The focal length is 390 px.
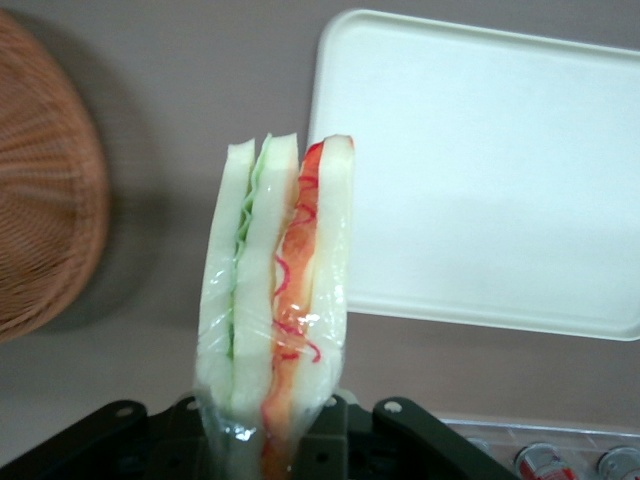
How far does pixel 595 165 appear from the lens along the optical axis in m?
0.359

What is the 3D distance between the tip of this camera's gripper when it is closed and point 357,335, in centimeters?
24.9

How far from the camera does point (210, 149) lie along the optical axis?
13.92 inches

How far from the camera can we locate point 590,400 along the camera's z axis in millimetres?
427

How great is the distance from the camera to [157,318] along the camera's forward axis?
1.296ft

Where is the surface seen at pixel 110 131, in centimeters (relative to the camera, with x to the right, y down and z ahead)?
(-19.1, -10.2, 34.7)

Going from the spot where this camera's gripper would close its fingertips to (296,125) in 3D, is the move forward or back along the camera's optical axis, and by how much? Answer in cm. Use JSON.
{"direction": "forward", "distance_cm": 18.6}

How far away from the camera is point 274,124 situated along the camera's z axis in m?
0.349

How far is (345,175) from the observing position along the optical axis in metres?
0.142

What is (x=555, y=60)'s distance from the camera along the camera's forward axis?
0.336 m

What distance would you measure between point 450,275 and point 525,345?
119 millimetres

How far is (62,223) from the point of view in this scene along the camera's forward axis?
35.1 cm

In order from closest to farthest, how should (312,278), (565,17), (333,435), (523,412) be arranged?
1. (333,435)
2. (312,278)
3. (565,17)
4. (523,412)

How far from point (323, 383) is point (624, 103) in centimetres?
39.6

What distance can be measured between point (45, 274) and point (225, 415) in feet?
1.136

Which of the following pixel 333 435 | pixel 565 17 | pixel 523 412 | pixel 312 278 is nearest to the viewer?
pixel 333 435

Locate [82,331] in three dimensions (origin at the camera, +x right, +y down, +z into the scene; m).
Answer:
(-0.248, 0.089, 0.397)

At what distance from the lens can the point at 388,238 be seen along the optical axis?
375 millimetres

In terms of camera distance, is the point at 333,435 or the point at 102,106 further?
the point at 102,106

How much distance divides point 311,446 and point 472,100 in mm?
337

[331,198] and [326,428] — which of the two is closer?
[326,428]

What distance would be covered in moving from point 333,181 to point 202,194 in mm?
255

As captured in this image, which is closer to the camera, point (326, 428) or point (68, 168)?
point (326, 428)

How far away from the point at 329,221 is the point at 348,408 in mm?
58

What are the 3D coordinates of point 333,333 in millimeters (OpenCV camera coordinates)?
(3, 25, 111)

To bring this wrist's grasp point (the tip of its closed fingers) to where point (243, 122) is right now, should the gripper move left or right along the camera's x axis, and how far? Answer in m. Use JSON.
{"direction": "left", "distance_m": 0.059}

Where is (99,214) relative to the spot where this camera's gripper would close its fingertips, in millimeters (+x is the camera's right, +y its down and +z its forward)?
(-168, -77, 148)
